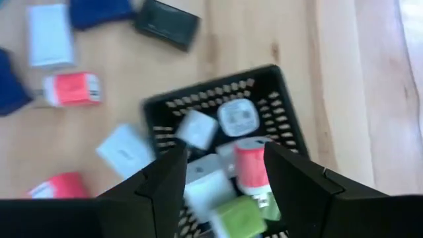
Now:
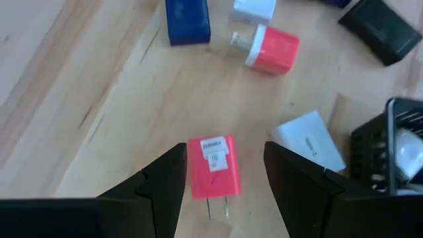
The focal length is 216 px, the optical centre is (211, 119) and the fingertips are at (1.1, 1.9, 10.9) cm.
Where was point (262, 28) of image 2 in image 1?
[50, 79]
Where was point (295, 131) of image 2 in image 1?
[111, 148]
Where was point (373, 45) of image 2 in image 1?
[168, 40]
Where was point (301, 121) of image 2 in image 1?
[112, 139]
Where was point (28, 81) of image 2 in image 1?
out of view
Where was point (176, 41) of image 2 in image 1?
[5, 111]
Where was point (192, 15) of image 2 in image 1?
[3, 88]
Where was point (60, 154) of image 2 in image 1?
out of view
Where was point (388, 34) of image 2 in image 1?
[169, 29]
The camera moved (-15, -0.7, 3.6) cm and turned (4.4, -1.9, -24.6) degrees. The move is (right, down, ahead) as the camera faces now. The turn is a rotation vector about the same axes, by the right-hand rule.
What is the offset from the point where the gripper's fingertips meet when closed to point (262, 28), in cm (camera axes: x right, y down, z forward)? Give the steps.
Same point in image 1: (50, 79)
Lens distortion: small
Without the rotation = (50, 79) rotated by (-4.4, 1.9, 24.6) degrees = (90, 37)
Parallax in x = 90 - 262 = -172 px
Pixels from centre = 90 - 211 = -121 px
Depth = (focal length * move right - pixels from centre * move ahead) / parallax = (216 * (-15) - (-121) * 3.6) / (-172) = (-3240 - (-435.6)) / (-172) = -2804.4 / (-172) = 16.3 cm
Right of the camera = (x - centre x) * depth / focal length = (262 - 211) * 16.3 / 216 = 3.8 cm
Down from the camera = (y - centre y) * depth / focal length = (28 - 119) * 16.3 / 216 = -6.9 cm
Offset = (right, down, depth) - fingertips = (3.8, -6.9, 16.3) - (1.1, 1.9, 10.9) = (2.7, -8.8, 5.4) cm
Is that point where the fingertips would close? no
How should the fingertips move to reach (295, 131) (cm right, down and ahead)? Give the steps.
Same point in image 1: (111, 148)
Lens distortion: small
Without the rotation = (111, 148) rotated by (-4.4, 1.9, 24.6) degrees = (112, 121)
Parallax in x = 112 - 295 = -183 px
Pixels from centre = 112 - 211 = -99 px
Depth = (focal length * move right - pixels from centre * move ahead) / parallax = (216 * (-15) - (-99) * 3.6) / (-183) = (-3240 - (-356.4)) / (-183) = -2883.6 / (-183) = 15.8 cm
Right of the camera = (x - centre x) * depth / focal length = (295 - 211) * 15.8 / 216 = 6.1 cm
Down from the camera = (y - centre y) * depth / focal length = (131 - 119) * 15.8 / 216 = 0.9 cm
Offset = (right, down, depth) - fingertips = (6.1, 0.9, 15.8) - (1.1, 1.9, 10.9) = (5.0, -1.0, 4.9) cm
Is that point where the fingertips would close? no
